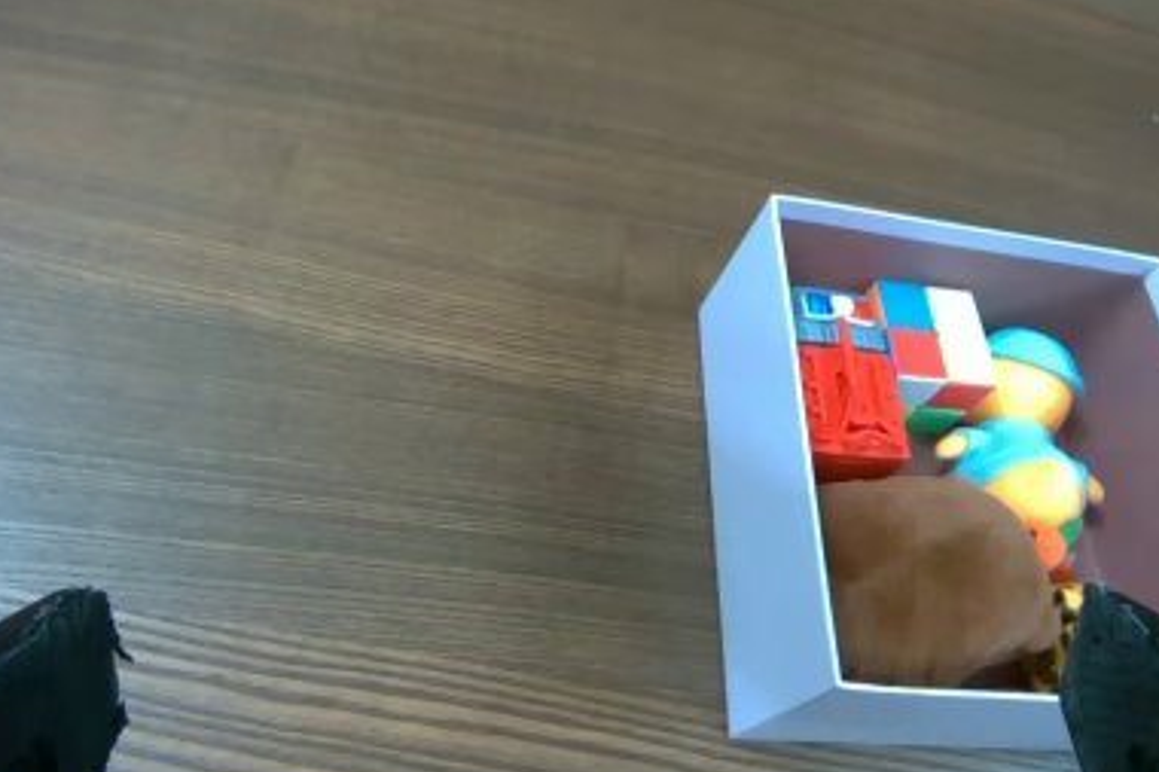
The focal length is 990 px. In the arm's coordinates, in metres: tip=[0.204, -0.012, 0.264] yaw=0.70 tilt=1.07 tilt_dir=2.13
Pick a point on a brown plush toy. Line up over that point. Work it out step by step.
Brown plush toy: pixel (943, 608)
Spot straight below the gripper: below the image
Offset right in the image ≈ 0.168 m
Offset up in the image ≈ 0.071 m
Image right, in the arm's axes = (cos(yaw), sin(yaw)) = (cos(0.70), sin(0.70)) = (0.765, 0.644)
Image up, in the arm's axes = (-sin(yaw), cos(yaw)) = (-0.644, 0.765)
Move = offset right × image right + offset up × image up = 0.168 × (0.765, 0.644) + 0.071 × (-0.644, 0.765) = (0.083, 0.163) m
Target = tip + move = (0.204, -0.012) + (0.083, 0.163) = (0.287, 0.151) m
Distance to move = √(0.083² + 0.163²) = 0.183 m
Lined up to begin with (within 0.02 m)? 0.183 ≥ 0.02, so no
